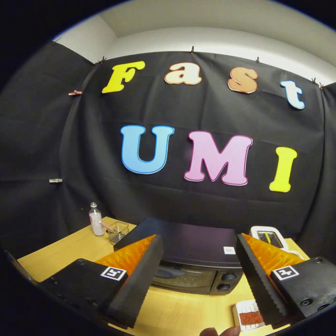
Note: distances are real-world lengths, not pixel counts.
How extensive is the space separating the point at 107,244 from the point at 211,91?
41.76 inches

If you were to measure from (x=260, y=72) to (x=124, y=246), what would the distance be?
1264mm

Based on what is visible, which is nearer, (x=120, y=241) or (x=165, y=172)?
(x=120, y=241)

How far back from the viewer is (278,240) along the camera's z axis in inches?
14.23

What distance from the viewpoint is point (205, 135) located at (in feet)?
2.581

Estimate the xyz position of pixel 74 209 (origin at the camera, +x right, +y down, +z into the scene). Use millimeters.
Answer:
(-674, 309, 887)

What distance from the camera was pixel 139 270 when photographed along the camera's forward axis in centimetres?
7.7

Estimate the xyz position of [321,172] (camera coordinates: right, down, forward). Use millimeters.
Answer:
(996, 19, 621)

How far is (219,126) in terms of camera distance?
77.1cm

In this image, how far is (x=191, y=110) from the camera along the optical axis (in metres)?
0.797

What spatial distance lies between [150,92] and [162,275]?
0.984 m

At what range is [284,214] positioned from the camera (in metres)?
0.701

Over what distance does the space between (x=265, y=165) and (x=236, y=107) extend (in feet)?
1.366

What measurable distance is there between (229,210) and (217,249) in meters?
0.498

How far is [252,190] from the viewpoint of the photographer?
74.3 cm

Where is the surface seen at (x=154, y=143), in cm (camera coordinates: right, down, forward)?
(-8.0, -15.3, 84.5)

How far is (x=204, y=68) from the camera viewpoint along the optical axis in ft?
2.505

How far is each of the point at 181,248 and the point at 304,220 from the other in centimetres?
95.3

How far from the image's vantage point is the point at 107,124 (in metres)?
0.894

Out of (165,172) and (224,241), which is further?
(165,172)

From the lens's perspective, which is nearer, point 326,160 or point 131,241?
point 131,241
